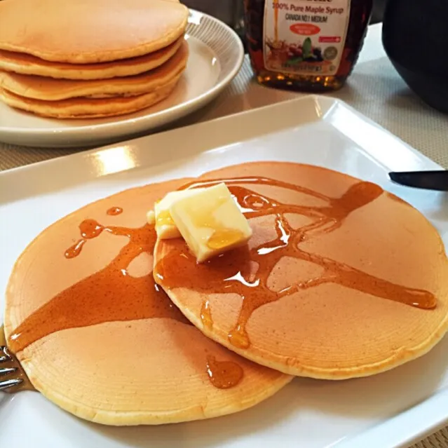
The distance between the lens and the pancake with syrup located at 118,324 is 31.9 cm.
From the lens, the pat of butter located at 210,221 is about 33.1 cm away.
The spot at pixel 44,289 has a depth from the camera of 33.5 cm.
